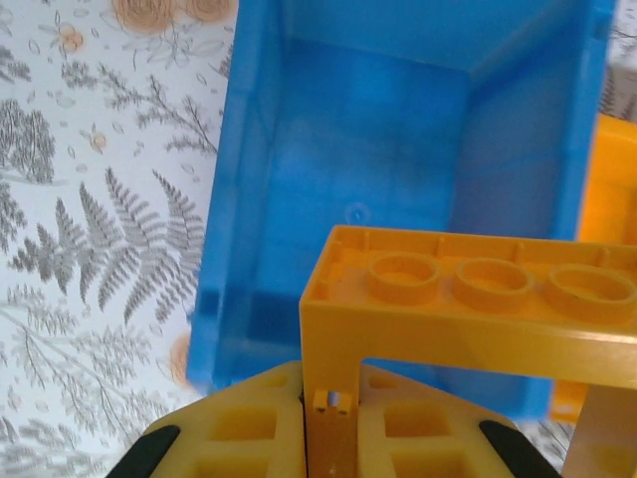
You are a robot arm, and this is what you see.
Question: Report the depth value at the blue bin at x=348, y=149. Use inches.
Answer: Approximately 10.2 in.

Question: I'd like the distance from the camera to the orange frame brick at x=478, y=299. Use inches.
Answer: Approximately 2.4 in.

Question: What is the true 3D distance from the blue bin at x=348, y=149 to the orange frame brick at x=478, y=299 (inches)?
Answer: Approximately 8.3 in.

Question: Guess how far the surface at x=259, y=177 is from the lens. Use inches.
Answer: Approximately 8.7 in.

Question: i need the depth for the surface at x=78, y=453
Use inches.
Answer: Approximately 10.1 in.

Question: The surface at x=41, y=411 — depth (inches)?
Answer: Approximately 10.0 in.

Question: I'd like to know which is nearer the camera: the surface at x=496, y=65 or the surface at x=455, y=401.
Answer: The surface at x=455, y=401.

